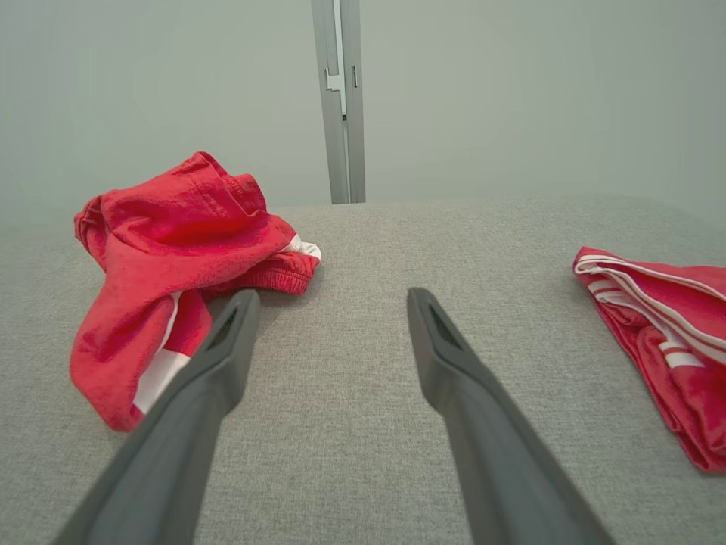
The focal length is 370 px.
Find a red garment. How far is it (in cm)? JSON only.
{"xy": [183, 237], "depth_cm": 27.4}
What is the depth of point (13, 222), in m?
0.937
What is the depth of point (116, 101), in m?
0.741
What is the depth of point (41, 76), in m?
0.730
